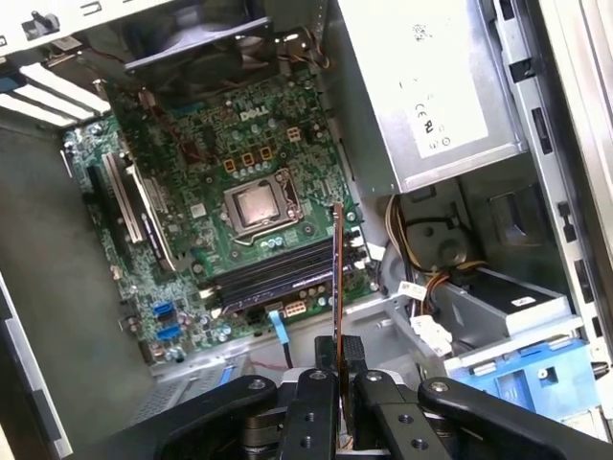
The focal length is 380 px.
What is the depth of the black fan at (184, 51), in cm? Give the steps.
True size ~ 8.4 cm
Endpoints: (137, 58), (273, 39)
Size in pixels = sqrt((273 - 137)**2 + (58 - 39)**2) = 137 px
Distance from the camera = focal length * true size / size in pixels = 380 * 8.4 / 137 = 23.3 cm
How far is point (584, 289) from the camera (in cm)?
22.3
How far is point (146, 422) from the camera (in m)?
0.090
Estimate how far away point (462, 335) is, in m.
0.325
